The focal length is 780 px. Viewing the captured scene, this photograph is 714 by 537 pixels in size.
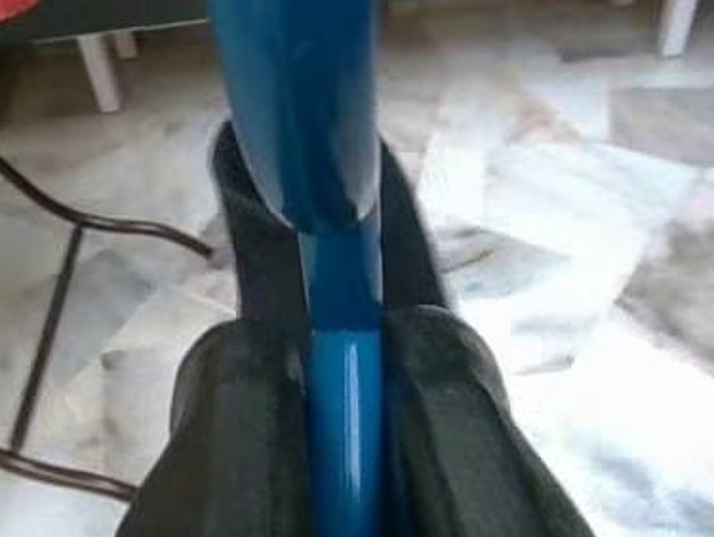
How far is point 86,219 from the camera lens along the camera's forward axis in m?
1.075

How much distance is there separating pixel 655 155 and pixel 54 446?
1029 mm

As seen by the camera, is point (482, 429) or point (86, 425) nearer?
point (482, 429)

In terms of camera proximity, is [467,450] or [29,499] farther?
[29,499]

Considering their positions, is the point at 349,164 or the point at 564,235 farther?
the point at 564,235

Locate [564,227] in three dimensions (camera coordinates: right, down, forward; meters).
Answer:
(0.308, -0.061, 1.201)

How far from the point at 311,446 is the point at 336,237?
0.022 m

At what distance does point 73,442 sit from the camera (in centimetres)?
94.5

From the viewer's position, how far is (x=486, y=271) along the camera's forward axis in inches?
44.91

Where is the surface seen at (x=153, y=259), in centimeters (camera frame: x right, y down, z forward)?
(-32.4, -1.5, 119.9)

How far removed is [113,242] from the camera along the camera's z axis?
1.236 metres

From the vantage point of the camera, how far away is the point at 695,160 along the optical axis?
4.265 feet

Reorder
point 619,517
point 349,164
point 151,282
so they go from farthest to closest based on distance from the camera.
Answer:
point 151,282
point 619,517
point 349,164

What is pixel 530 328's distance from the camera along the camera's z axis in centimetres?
105.6

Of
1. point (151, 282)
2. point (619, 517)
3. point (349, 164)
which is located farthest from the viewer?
point (151, 282)

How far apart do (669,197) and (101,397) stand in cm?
89.3

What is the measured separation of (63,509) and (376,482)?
91.0 centimetres

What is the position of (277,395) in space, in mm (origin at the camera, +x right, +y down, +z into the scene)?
(-8, 13, 76)

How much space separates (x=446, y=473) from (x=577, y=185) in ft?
4.129

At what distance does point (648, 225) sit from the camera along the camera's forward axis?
119.2cm

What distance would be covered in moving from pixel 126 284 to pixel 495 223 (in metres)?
0.577

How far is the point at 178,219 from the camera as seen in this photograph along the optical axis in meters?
1.264

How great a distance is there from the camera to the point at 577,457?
0.909 metres
